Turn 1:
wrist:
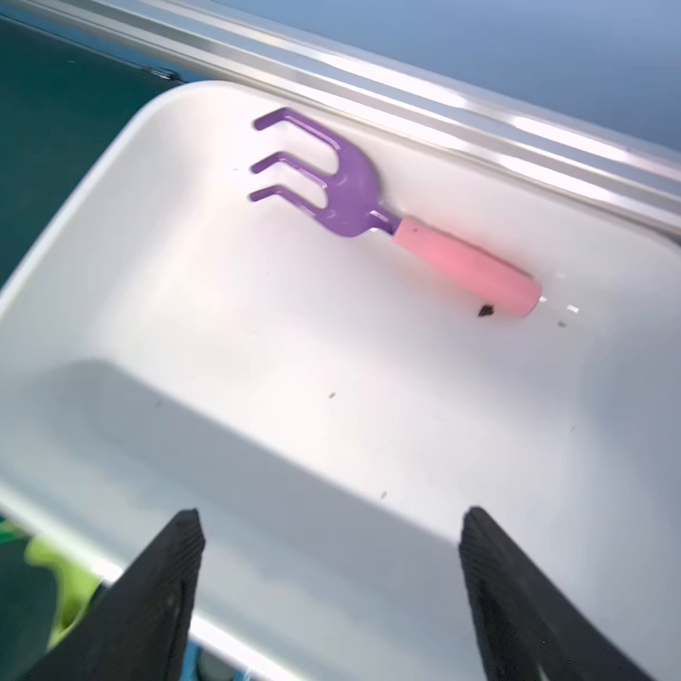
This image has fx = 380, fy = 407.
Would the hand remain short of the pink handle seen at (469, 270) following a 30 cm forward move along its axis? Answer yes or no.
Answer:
No.
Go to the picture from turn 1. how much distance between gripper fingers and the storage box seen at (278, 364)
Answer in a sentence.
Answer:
From the fingertips, the distance to the storage box seen at (278, 364) comes to 17.0 cm.
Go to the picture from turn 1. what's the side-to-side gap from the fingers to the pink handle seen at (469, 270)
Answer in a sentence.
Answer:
The horizontal offset in the image from the tool tip to the pink handle seen at (469, 270) is 9.5 cm right.
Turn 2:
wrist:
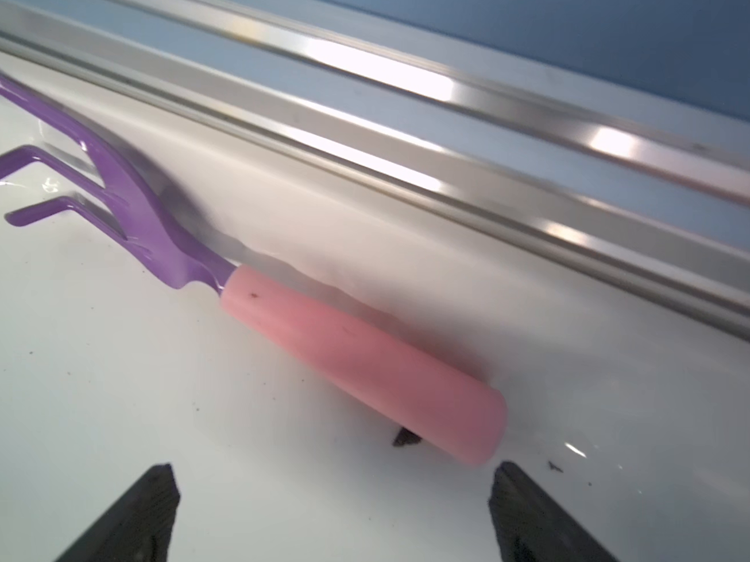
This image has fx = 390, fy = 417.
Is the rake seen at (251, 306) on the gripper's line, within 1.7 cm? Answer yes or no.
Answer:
No.
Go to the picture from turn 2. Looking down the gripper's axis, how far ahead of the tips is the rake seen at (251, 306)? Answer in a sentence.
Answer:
Depth-wise, along the approach, the rake seen at (251, 306) lies in front of the fingers by 5.9 cm.
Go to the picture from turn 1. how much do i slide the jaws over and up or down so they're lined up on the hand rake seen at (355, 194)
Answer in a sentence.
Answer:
The in-plane displacement between the gripper axis and the hand rake seen at (355, 194) amounts to 2.1 cm right and 4.9 cm up.
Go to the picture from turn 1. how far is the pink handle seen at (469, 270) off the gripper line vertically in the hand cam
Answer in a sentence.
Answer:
According to the wrist camera, the pink handle seen at (469, 270) sits relative to the claw's center line at 0.8 cm up.
